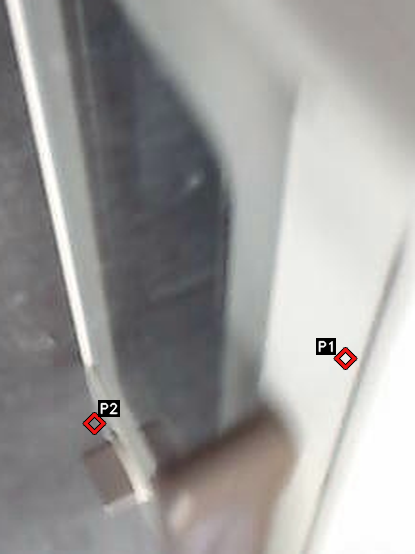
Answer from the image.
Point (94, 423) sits 21.7 inches from the camera.
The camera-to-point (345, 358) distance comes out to 5.1 inches.
